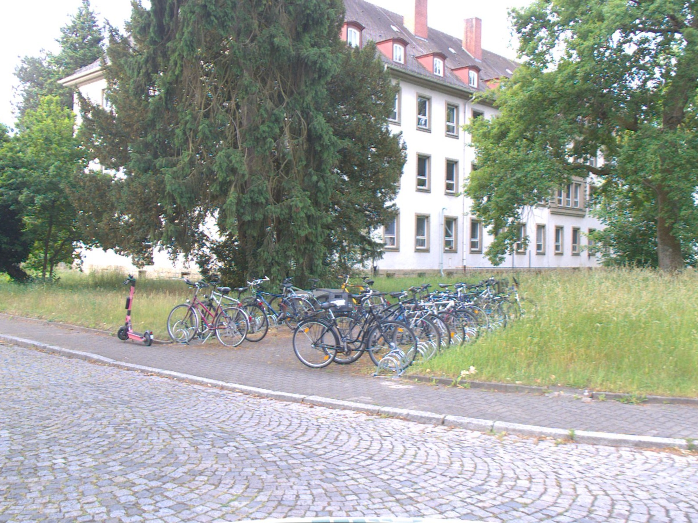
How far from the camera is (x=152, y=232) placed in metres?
19.1

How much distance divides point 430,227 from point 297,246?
1007 inches

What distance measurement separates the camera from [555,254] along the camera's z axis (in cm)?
5554

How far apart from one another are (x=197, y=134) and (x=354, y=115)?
21.2 ft

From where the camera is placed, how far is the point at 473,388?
29.3ft

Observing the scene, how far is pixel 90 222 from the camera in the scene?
26546mm

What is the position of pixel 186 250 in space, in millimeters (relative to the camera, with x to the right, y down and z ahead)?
(-4398, -289, 18935)

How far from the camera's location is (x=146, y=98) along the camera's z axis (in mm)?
21960

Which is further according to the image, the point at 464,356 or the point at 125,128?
the point at 125,128

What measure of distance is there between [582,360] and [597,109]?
90.1 ft

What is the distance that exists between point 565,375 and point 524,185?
19.8 m

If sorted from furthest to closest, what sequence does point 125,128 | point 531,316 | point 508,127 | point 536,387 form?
point 508,127
point 125,128
point 531,316
point 536,387

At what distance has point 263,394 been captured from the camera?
878 cm

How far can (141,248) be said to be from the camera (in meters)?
22.3

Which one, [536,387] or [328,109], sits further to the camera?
[328,109]

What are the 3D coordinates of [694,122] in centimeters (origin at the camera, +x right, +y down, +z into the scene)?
(1468, -563, 3032)

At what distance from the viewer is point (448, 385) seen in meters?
9.11

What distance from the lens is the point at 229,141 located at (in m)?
19.1

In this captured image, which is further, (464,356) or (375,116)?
(375,116)

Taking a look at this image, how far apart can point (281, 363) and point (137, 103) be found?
11749mm

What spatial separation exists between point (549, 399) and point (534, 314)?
2332 mm

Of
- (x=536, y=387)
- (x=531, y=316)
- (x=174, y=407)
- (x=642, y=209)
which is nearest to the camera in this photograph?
(x=174, y=407)

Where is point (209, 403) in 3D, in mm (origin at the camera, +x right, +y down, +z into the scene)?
(-1603, 1562, 8070)
